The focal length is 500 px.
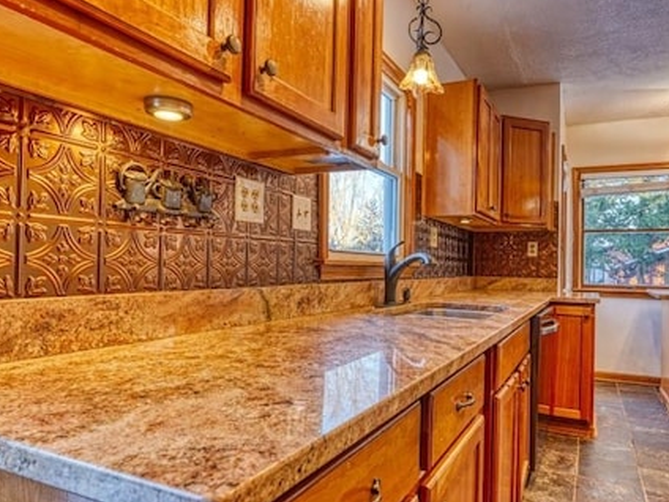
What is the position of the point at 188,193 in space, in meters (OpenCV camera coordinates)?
(-0.34, -0.13, 1.20)

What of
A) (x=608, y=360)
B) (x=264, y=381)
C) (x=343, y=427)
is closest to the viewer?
(x=343, y=427)

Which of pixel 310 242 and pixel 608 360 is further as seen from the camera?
pixel 608 360

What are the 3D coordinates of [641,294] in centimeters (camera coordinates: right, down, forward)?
(278, 39, 430)

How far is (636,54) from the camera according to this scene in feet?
9.93

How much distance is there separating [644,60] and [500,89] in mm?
987

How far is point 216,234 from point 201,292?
16 centimetres

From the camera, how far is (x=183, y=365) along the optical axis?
0.85 meters

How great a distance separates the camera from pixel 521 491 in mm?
1960

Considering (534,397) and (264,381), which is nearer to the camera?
(264,381)

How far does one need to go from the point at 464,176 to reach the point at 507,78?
138 centimetres

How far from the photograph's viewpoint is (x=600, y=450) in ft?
8.89

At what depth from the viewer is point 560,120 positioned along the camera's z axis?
361 cm

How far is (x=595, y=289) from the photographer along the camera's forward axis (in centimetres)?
454

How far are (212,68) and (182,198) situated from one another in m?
0.43

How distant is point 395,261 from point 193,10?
59.9 inches

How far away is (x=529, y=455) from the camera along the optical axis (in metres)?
2.22

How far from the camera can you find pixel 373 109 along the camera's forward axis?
53.3 inches

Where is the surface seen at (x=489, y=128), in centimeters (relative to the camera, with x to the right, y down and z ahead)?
(95, -74, 297)

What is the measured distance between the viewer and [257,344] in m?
1.07

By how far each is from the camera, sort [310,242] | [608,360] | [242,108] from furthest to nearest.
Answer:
[608,360]
[310,242]
[242,108]

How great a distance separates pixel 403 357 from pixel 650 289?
4287 mm

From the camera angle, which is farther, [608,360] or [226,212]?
[608,360]
